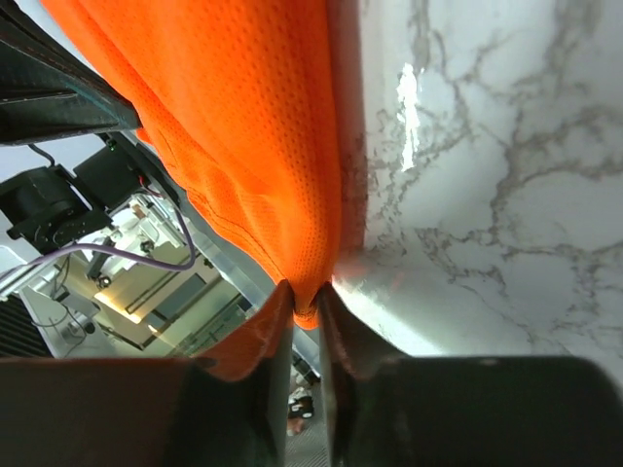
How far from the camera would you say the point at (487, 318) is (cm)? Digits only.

9

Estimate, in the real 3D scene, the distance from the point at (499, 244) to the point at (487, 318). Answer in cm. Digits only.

3

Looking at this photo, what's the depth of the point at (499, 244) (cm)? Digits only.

6

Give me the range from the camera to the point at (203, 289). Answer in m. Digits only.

5.20

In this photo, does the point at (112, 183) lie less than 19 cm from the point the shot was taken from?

no

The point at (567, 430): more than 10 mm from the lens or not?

yes

